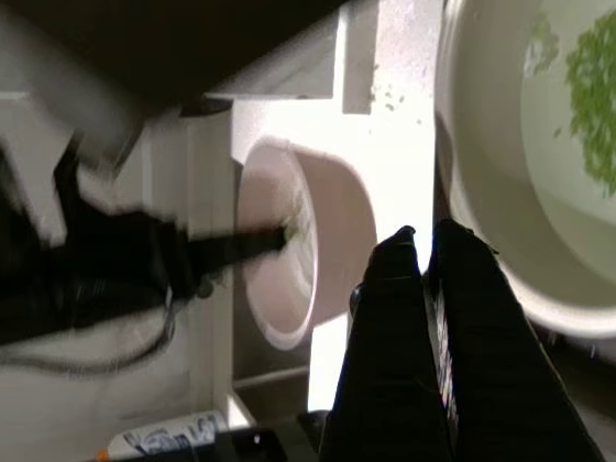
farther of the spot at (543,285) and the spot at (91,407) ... the spot at (91,407)
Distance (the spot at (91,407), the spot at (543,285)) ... 1.31 metres
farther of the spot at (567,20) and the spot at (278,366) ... the spot at (278,366)
